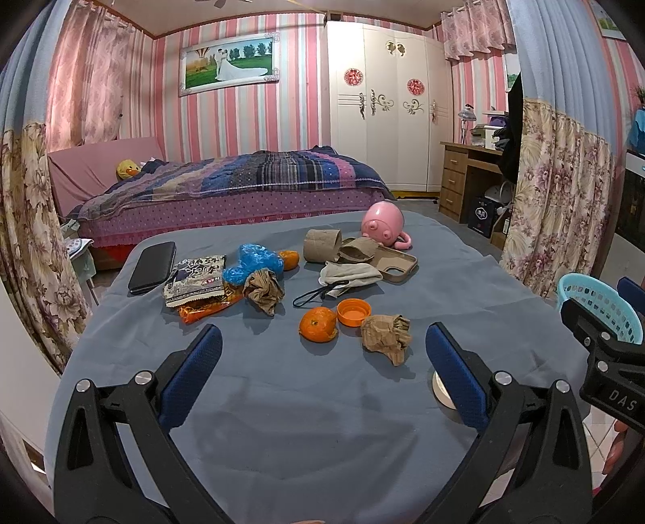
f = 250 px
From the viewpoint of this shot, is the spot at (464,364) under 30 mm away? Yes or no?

No.

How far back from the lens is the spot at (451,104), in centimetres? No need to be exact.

~238 cm.

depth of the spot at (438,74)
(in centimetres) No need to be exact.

~219 cm.

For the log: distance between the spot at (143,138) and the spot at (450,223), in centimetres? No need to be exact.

~360 cm.

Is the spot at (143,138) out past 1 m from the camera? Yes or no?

Yes.

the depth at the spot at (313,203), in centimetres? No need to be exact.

~130 cm.

